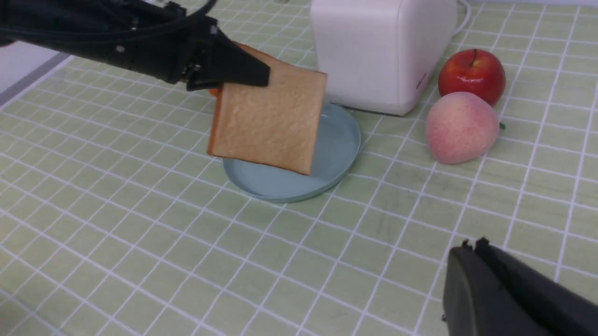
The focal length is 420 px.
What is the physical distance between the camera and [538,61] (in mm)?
601

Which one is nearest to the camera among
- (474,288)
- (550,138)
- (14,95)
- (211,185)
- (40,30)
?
(474,288)

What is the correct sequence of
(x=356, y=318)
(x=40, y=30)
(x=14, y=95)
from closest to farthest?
(x=40, y=30) → (x=356, y=318) → (x=14, y=95)

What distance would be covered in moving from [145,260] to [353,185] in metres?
0.271

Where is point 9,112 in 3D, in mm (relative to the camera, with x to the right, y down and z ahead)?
(-616, -130, 876)

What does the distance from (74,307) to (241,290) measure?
0.205 m

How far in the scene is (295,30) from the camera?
0.831 metres

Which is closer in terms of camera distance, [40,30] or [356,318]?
[40,30]

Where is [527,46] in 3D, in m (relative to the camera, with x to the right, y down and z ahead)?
(0.325, -0.191, 0.630)

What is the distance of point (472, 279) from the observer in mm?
92

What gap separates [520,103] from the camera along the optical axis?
553 mm

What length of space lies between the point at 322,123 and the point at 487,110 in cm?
22.5

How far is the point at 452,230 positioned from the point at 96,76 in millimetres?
792

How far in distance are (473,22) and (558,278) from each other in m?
0.474

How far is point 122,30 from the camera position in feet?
1.128

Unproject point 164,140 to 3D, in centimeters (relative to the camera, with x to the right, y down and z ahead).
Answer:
(-23.1, -5.7, 68.2)

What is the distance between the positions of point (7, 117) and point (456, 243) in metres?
0.892

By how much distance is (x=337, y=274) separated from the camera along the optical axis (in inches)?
17.52

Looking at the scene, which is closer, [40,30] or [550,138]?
[40,30]

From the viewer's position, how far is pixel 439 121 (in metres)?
0.477

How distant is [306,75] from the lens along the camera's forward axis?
1.454ft

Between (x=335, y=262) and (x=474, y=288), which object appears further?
(x=335, y=262)

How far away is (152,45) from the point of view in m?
0.357
